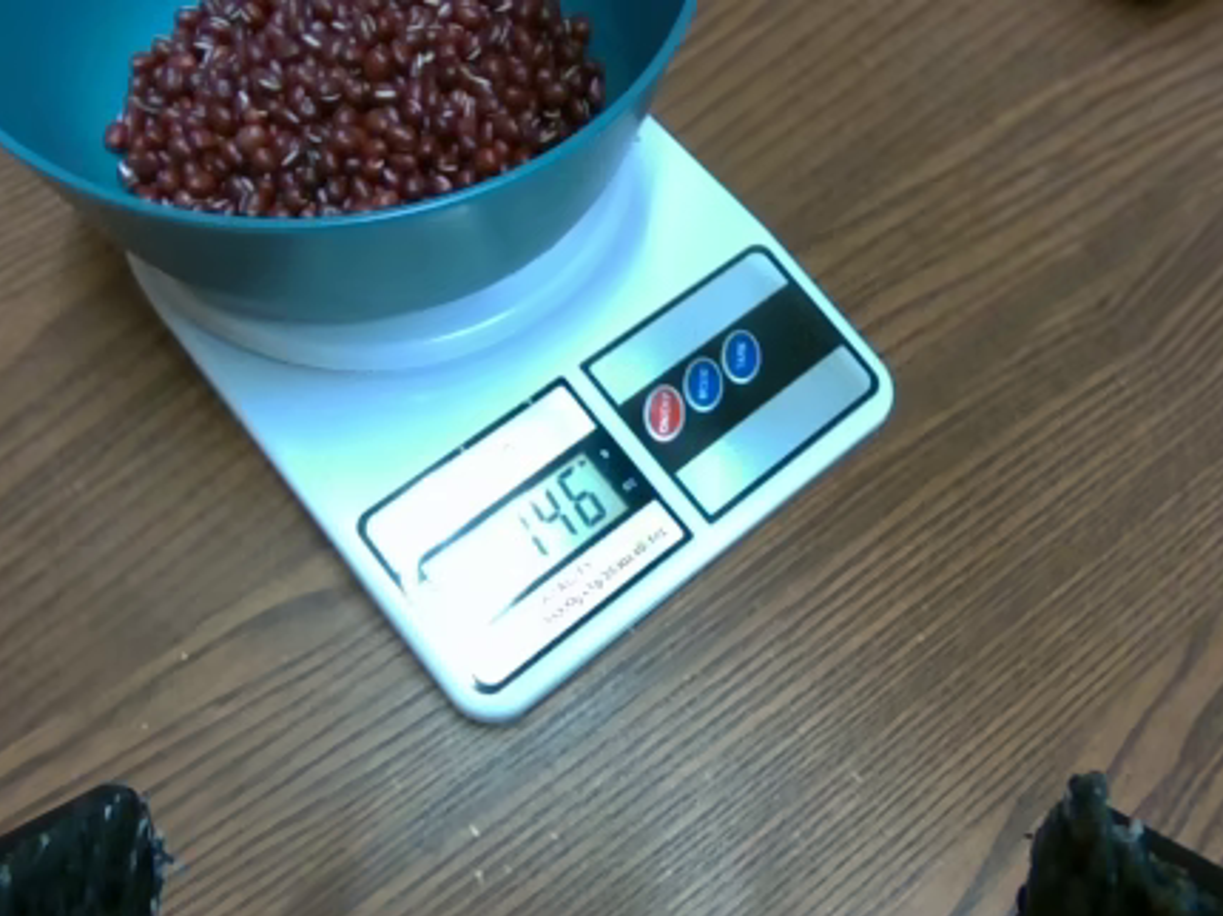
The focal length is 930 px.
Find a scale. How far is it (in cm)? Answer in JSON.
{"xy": [533, 442], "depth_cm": 24.2}
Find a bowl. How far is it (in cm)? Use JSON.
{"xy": [27, 58], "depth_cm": 20.8}
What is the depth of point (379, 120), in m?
0.231
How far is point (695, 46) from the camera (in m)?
0.322
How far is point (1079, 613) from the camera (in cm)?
25.8
